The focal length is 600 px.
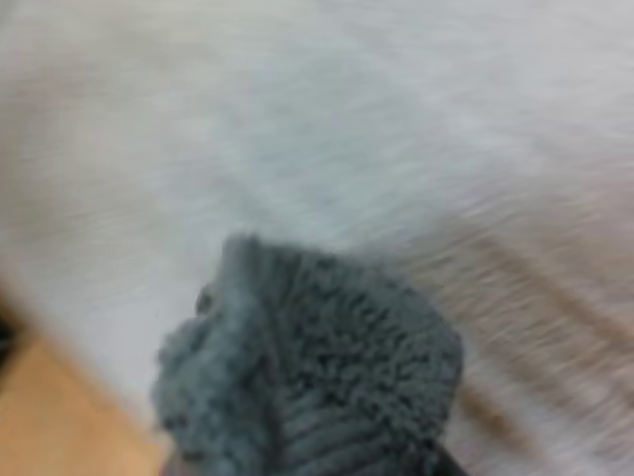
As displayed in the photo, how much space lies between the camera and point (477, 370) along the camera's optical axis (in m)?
0.35

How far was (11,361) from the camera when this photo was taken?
46.4 cm

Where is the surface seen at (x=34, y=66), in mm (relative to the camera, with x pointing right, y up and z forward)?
(-239, 149, 501)

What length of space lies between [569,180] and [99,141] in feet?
1.11

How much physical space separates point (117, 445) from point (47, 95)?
0.28 metres

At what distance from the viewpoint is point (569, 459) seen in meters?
0.33

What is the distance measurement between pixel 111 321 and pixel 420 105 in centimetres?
26.5

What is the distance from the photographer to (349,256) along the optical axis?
1.270 feet

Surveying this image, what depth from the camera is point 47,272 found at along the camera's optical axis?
466 mm

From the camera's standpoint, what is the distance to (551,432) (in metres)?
0.33

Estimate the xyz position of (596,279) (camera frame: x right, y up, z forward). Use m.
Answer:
(0.150, -0.018, 0.335)

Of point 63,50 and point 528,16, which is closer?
point 528,16

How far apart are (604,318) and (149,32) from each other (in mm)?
379

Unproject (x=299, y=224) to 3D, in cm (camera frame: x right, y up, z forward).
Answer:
(-1.6, 1.5, 40.2)

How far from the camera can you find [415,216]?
1.232ft

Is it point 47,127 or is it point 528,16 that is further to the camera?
point 47,127

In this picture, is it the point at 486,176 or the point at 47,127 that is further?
the point at 47,127

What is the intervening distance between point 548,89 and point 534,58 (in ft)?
0.07

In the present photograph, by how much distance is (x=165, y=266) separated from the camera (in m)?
0.43

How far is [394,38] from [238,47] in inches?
4.58

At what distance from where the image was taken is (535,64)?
365 millimetres
